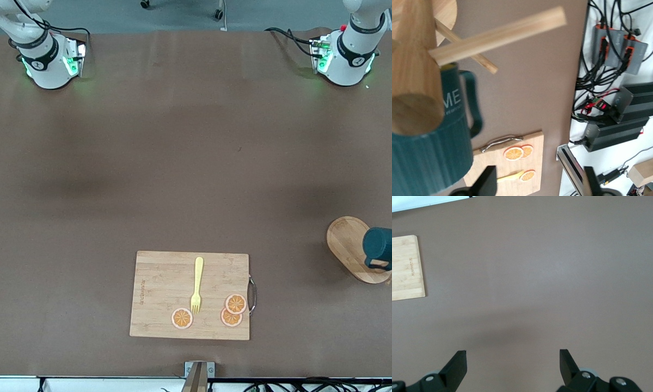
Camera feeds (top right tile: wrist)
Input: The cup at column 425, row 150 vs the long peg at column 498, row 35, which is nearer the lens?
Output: The long peg.
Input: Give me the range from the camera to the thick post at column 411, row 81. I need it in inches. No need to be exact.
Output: 3 inches.
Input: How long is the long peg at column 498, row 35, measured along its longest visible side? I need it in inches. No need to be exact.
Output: 3 inches.
